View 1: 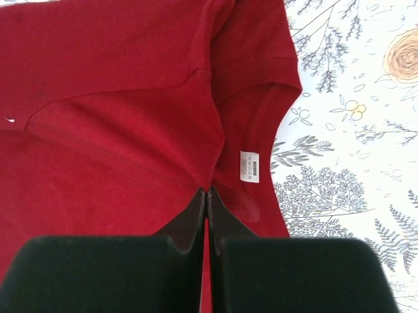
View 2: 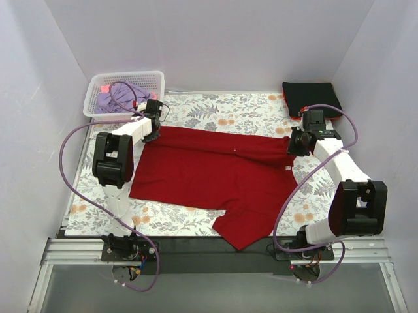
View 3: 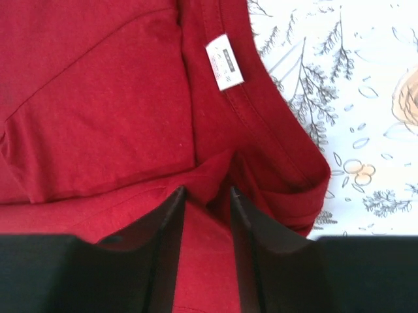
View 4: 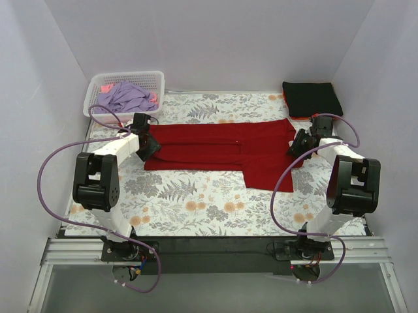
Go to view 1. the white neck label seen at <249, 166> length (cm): 2.7
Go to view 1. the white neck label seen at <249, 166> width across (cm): 1.6
